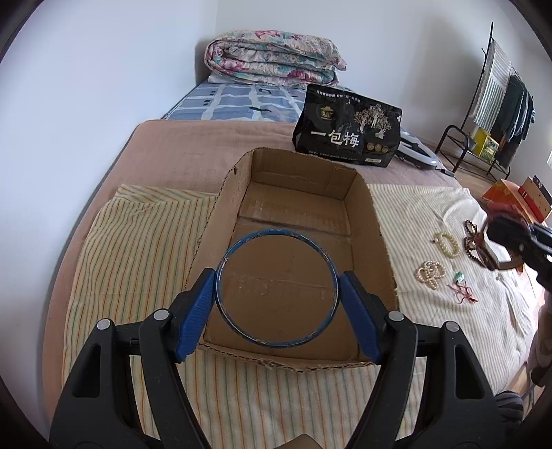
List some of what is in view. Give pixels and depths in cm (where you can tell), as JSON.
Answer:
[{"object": "bed", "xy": [193, 152], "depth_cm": 38.3}, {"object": "clothes rack", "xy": [500, 100]}, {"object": "wooden floor", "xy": [483, 180]}, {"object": "folded floral quilt", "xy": [273, 59], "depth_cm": 86.1}]

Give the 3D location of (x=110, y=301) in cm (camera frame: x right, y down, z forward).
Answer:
(-18.3, 9.2, 16.7)

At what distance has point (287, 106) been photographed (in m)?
0.689

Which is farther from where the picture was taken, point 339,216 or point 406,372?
point 339,216

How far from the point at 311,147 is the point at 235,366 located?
1.283ft

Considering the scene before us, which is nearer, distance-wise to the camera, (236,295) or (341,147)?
(236,295)

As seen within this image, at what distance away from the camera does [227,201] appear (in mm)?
233

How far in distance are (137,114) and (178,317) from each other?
1.811 feet

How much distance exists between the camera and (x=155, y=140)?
0.395m

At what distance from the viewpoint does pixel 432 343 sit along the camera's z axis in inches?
2.16

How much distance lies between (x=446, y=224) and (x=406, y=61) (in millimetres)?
1746

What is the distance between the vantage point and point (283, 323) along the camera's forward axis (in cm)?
18.9

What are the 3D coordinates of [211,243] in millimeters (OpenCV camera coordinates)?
(-61, 24, 191)

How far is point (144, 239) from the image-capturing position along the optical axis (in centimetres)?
22.7

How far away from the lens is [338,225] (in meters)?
0.291

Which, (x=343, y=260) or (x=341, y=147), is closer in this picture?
(x=343, y=260)

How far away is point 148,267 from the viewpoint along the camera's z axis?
8.05 inches

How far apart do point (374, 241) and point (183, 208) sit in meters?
0.246
